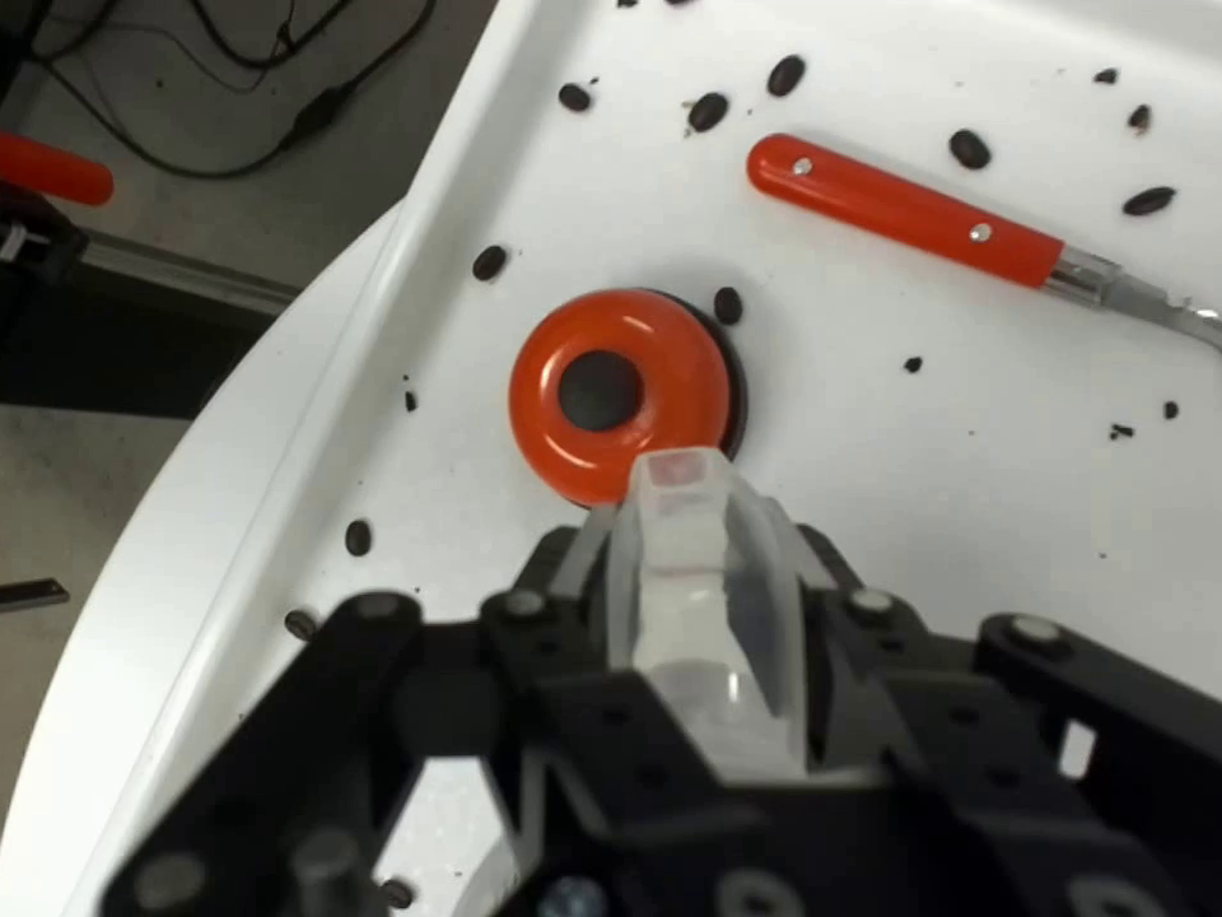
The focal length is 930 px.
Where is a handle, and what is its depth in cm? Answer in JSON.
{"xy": [802, 173], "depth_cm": 26.4}
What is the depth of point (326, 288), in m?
0.334
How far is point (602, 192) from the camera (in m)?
0.295
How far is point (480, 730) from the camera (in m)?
0.124
